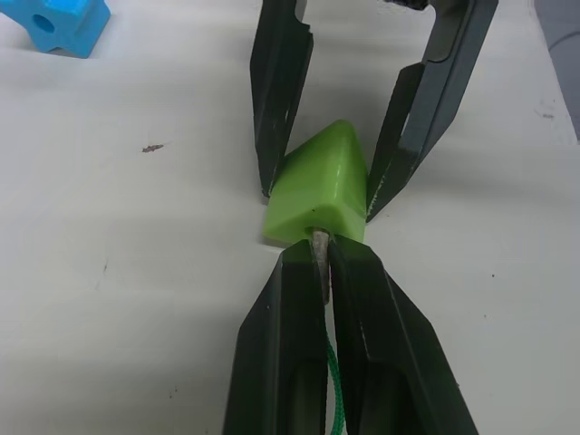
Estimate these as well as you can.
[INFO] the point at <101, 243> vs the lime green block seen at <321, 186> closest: lime green block seen at <321, 186>
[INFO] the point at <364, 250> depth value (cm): 8.5
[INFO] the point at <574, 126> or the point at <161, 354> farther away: point at <574, 126>
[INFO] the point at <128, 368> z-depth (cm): 10.4
